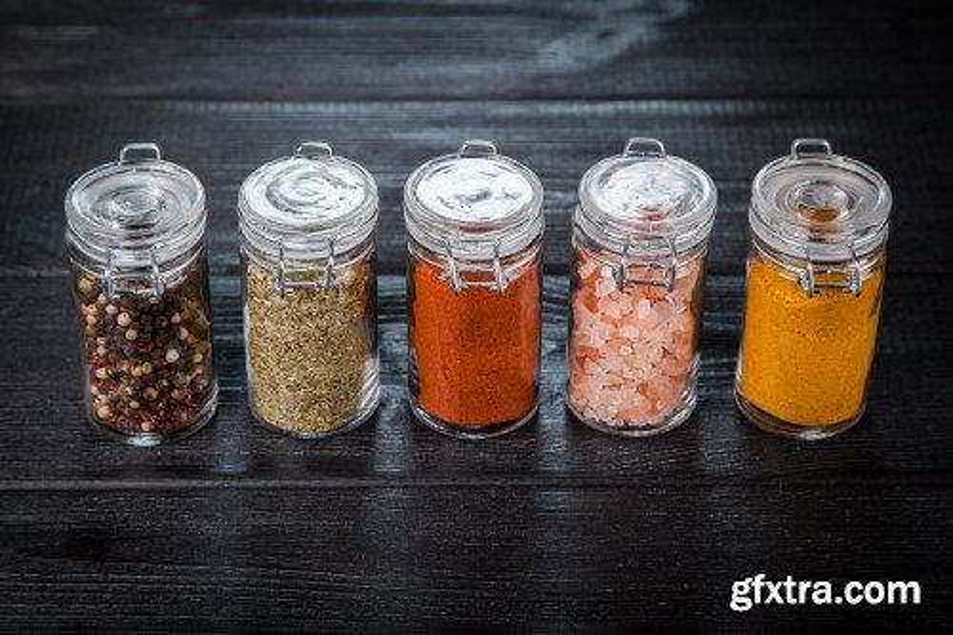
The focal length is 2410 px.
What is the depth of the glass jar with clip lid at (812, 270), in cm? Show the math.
Edges: (824, 138), (797, 438)
Actual size ≈ 9.8 cm
Size in the image = √((824 - 797)² + (438 - 138)²) = 301 px
Distance = focal length · actual size / size in the image = 2410 · 9.8 / 301 = 78.5 cm
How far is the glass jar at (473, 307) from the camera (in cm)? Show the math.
Edges: (473, 140), (473, 438)
Actual size ≈ 9.7 cm
Size in the image = 438 - 140 = 298 px
Distance = focal length · actual size / size in the image = 2410 · 9.7 / 298 = 78.4 cm
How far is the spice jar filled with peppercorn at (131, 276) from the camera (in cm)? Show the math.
Edges: (133, 142), (150, 445)
Actual size ≈ 9.9 cm
Size in the image = √((150 - 133)² + (445 - 142)²) = 303 px
Distance = focal length · actual size / size in the image = 2410 · 9.9 / 303 = 78.7 cm
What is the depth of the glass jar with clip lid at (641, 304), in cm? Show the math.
Edges: (652, 138), (622, 436)
Actual size ≈ 9.7 cm
Size in the image = √((652 - 622)² + (436 - 138)²) = 300 px
Distance = focal length · actual size / size in the image = 2410 · 9.7 / 300 = 77.9 cm
